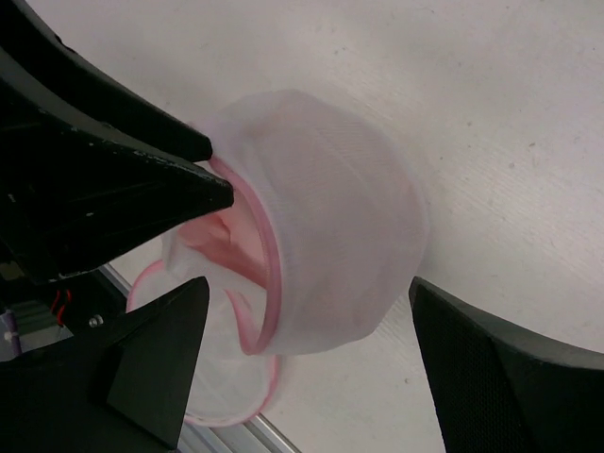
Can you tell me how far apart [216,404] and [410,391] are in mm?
177

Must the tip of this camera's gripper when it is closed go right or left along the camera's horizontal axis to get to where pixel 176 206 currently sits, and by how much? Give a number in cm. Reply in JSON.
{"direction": "left", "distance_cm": 5.7}

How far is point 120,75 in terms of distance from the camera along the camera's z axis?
1.190ft

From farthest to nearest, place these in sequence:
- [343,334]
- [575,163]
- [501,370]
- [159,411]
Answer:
[575,163] > [343,334] > [159,411] > [501,370]

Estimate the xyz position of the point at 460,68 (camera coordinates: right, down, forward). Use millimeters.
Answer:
(110, -120, 268)

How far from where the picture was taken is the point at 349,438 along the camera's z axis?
307mm

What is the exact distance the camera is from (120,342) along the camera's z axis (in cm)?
8.4

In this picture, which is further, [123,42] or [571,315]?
[123,42]

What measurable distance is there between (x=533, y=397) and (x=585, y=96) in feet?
0.850

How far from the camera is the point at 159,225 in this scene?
0.165 metres

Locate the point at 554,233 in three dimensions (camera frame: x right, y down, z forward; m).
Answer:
(0.170, 0.001, 0.254)

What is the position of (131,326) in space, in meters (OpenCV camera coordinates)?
(-0.045, 0.024, 0.094)

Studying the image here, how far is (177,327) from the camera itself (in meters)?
0.116

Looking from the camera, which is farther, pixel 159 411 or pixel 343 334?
pixel 343 334

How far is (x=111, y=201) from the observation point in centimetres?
14.6

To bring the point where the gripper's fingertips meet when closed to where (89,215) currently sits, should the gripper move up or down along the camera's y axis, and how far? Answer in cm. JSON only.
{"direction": "up", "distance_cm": 2.4}

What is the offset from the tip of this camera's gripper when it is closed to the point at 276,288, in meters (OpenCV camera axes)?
(-0.013, 0.006, 0.011)

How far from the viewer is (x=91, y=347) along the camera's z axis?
7.8 cm

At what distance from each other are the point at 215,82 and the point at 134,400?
0.988ft

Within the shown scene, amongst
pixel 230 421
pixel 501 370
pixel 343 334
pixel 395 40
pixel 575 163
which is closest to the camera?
pixel 501 370

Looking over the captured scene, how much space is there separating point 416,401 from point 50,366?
28.3 cm

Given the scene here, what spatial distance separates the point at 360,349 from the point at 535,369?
245mm

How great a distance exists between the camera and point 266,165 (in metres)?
0.187

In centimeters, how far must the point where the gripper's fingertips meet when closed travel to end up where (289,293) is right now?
1.9

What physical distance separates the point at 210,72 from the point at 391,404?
0.322m

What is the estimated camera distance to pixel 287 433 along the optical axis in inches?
12.77
